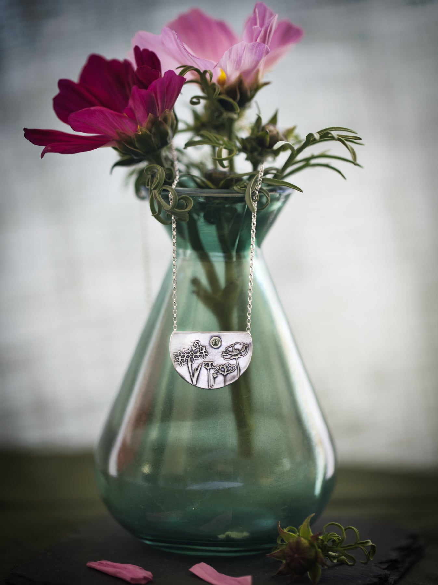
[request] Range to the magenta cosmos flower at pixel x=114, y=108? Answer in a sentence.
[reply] The depth at the magenta cosmos flower at pixel x=114, y=108 is 0.347 m.
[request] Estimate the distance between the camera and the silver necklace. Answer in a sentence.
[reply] The camera is separated from the silver necklace by 0.332 m.
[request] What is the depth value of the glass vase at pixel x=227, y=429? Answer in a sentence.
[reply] The glass vase at pixel x=227, y=429 has a depth from the camera of 0.334 m.
